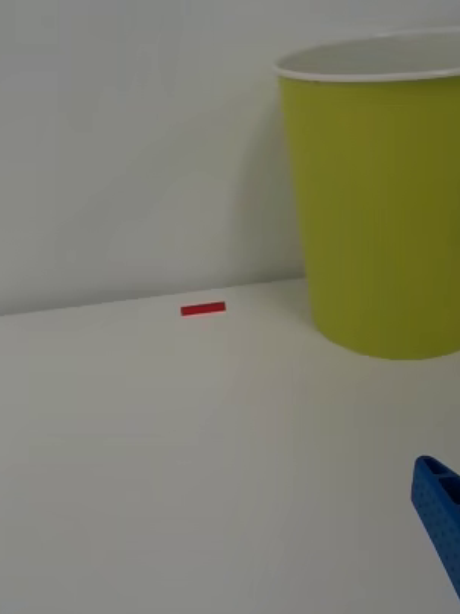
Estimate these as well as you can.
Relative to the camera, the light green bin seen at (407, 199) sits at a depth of 417 mm.
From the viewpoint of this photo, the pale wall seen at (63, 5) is 512 mm away.
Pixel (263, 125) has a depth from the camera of 575 mm.
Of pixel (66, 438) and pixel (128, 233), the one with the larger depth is pixel (128, 233).
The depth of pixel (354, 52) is 531 mm.
